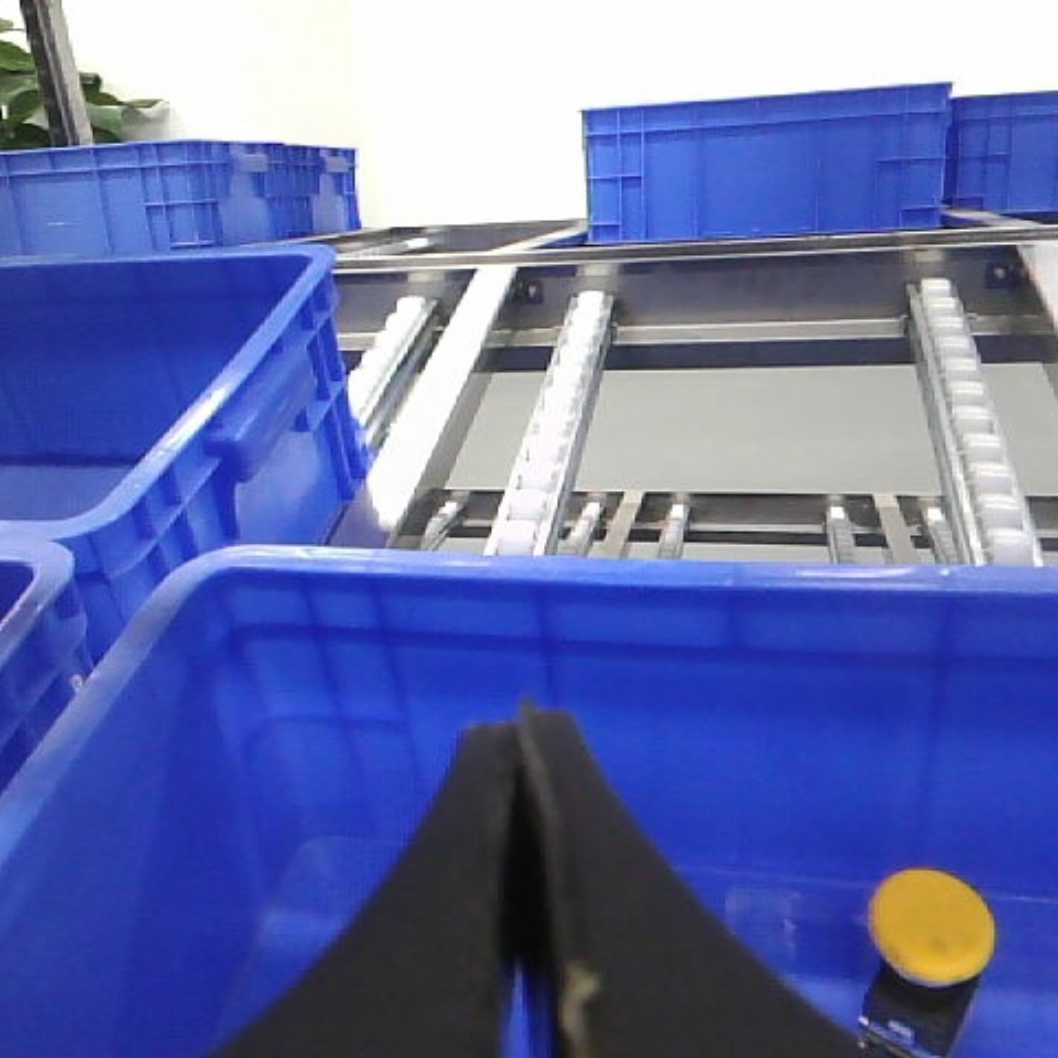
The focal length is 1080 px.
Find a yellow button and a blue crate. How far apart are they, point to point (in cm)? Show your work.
Yellow button: at (933, 926), depth ≈ 35.4 cm
Blue crate: at (111, 199), depth ≈ 153.5 cm
Gap across the image ≈ 88.6 cm
Depth gap = 153.5 - 35.4 = 118.1 cm
Straight-line distance = sqrt(gap across the image^2 + depth gap^2) = sqrt(88.6^2 + 118.1^2) = 147.6 cm
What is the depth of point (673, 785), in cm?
44.2
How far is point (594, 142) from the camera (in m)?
1.388
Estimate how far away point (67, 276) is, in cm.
75.8
